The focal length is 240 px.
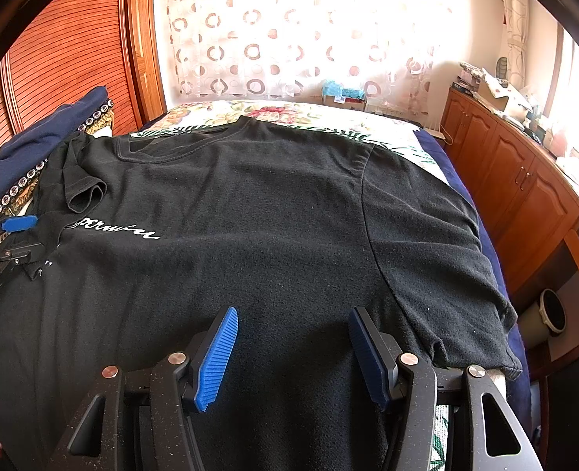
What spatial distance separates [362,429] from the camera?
85 mm

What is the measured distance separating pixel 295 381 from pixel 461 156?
1.76 metres

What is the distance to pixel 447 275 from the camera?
140 millimetres

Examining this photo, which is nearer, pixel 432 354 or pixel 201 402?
pixel 201 402

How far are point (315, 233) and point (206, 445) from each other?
0.15 m

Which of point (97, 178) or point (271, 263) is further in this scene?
point (97, 178)

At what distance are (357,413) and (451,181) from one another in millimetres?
888

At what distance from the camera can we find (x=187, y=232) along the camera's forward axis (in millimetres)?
170

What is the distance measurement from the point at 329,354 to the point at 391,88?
6.335ft

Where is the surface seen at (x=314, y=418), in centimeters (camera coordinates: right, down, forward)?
(1.1, 8.5, 9.1)

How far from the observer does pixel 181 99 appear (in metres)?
1.79

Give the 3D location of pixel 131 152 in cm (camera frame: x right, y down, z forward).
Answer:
(-20.5, -11.1, 25.7)

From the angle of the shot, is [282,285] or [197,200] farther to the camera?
[197,200]

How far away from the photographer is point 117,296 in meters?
0.13

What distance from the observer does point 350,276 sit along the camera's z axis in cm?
14.6

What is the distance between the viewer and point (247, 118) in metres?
0.29

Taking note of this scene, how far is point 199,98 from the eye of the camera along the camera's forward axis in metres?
1.79
